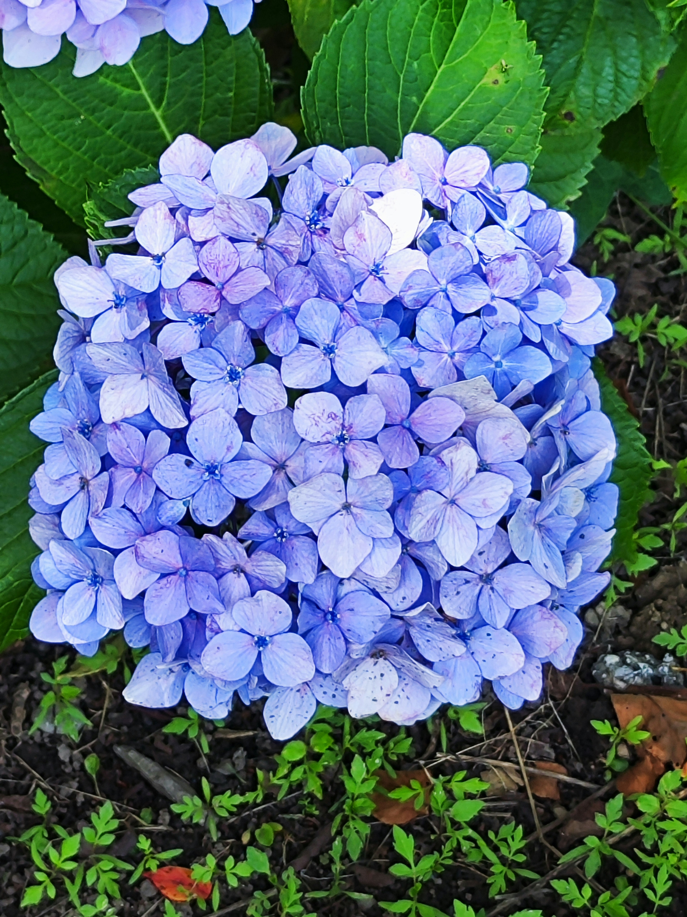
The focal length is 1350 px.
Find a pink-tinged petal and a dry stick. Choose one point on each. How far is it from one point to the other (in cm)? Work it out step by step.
Pink-tinged petal: at (155, 683), depth ≈ 41.8 cm
Dry stick: at (527, 784), depth ≈ 61.2 cm
Gap in the image plane ≈ 16.1 cm
Depth gap = 61.2 - 41.8 = 19.4 cm
Straight-line distance = sqrt(gap in the image plane^2 + depth gap^2) = sqrt(16.1^2 + 19.4^2) = 25.2 cm
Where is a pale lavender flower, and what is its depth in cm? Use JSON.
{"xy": [460, 505], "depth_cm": 38.4}
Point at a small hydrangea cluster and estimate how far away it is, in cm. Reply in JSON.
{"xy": [327, 436], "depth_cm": 38.0}
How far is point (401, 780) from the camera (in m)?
0.60
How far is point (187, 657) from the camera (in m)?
0.41
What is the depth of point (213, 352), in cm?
38.6
